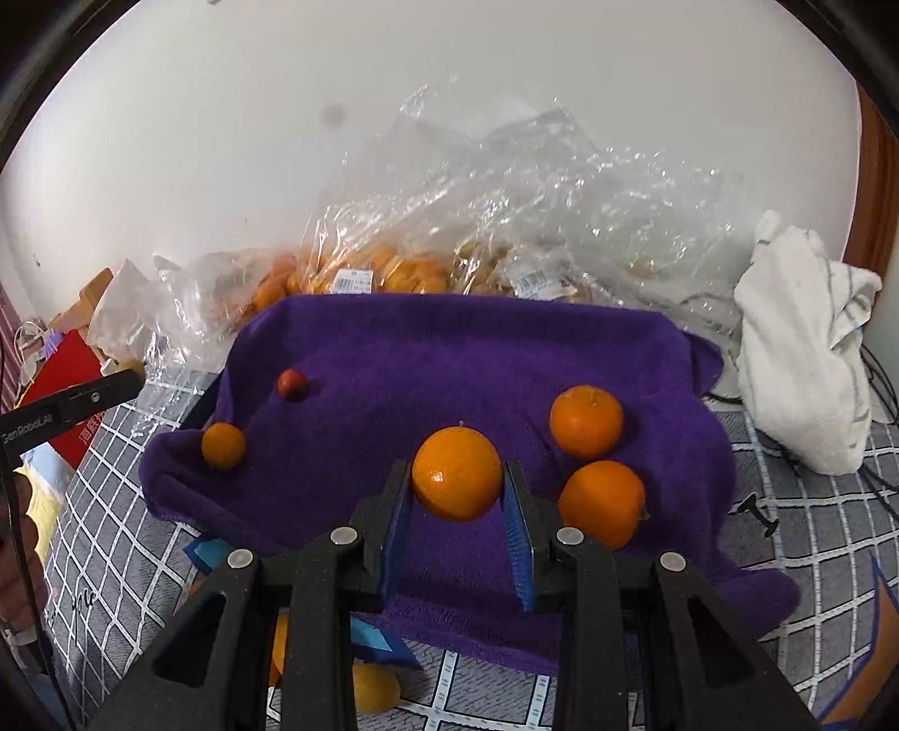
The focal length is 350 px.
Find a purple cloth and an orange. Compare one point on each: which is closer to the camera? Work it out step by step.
Purple cloth: at (398, 369), depth: about 25.2 cm
Orange: at (457, 470), depth: about 10.4 cm
Comparison: 10.4 < 25.2
Closer to the camera: orange
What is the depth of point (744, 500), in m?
0.137
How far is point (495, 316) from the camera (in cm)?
24.5
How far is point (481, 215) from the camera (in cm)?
29.8
